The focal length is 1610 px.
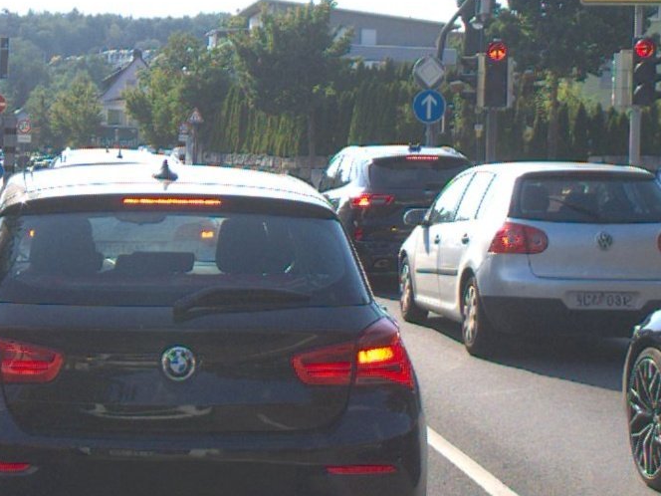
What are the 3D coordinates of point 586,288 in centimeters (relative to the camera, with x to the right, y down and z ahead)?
(188, 27, 1239)

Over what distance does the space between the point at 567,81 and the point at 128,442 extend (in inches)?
2233

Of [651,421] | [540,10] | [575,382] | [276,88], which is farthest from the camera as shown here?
[276,88]

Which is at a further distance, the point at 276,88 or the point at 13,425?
the point at 276,88

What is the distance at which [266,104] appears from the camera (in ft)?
204

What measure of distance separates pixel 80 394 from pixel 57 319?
23 cm

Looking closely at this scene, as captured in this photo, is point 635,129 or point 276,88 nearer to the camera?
point 635,129

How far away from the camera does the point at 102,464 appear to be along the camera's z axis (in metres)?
4.86

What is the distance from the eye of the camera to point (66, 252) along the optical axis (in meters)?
6.13

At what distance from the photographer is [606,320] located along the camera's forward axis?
40.9 feet

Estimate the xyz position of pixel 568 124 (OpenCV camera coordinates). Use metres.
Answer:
(8.43, -4.23, 59.15)

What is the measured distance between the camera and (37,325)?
16.1ft

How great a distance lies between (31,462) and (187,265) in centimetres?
103

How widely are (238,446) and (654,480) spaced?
3702mm

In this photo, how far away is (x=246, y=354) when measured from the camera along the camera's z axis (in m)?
4.93

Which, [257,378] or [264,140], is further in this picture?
[264,140]

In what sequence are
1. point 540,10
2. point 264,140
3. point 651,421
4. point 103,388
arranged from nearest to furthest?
point 103,388 < point 651,421 < point 540,10 < point 264,140

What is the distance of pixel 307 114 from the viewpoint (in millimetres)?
63275

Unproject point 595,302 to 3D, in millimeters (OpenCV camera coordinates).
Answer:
(1943, 374, 12365)

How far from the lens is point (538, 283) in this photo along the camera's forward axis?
12328mm

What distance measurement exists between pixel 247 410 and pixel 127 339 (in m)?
0.41

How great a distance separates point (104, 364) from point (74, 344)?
0.14m

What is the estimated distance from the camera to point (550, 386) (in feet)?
36.5
